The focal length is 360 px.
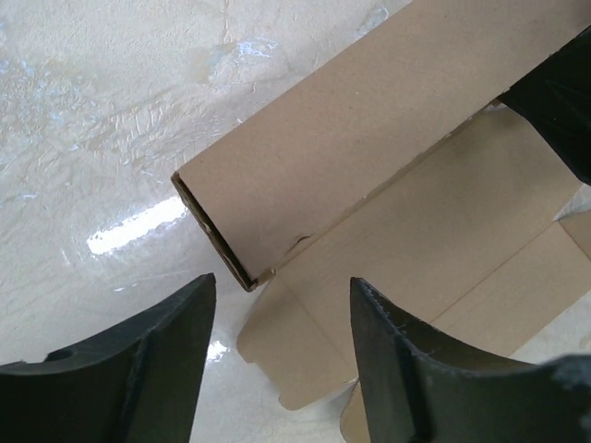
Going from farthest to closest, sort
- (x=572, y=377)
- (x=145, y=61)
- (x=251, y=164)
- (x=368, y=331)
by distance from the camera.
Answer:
1. (x=145, y=61)
2. (x=251, y=164)
3. (x=368, y=331)
4. (x=572, y=377)

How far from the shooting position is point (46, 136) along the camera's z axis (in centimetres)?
20.7

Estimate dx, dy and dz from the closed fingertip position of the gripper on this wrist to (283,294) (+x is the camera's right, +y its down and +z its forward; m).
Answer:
(-0.003, 0.020, 0.078)

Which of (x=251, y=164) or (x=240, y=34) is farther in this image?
(x=240, y=34)

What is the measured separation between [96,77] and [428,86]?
0.612 ft

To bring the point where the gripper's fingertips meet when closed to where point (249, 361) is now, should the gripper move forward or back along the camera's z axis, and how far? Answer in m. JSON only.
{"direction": "forward", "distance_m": 0.078}

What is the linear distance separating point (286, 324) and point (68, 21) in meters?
0.220

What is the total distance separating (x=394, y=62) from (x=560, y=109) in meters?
0.086

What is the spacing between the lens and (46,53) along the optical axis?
0.205 m

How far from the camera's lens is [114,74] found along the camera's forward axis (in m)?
0.210

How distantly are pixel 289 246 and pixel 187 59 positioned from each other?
151 millimetres

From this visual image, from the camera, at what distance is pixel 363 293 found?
0.120 m

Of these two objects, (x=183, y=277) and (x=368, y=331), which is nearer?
(x=368, y=331)

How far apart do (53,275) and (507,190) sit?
0.292 m

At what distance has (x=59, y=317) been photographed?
21.2 centimetres

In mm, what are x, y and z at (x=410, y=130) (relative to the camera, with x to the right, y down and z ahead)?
(41, -36, 136)

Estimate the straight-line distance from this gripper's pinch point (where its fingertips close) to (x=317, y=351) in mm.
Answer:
102

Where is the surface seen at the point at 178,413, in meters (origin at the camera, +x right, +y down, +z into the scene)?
(-0.035, 0.054, 0.102)

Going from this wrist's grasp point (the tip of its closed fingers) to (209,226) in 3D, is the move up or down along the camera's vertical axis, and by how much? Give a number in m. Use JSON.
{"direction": "up", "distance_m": 0.024}

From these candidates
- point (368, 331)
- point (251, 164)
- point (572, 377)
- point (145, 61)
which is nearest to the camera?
point (572, 377)

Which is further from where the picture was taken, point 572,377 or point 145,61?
point 145,61

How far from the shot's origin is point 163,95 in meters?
0.213

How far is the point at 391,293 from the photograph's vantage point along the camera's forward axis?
23.4 cm

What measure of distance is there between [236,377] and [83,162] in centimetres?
16.0

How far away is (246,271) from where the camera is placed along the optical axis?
127mm

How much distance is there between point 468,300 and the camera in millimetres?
241

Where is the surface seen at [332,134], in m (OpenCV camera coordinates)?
(0.012, -0.034, 0.134)
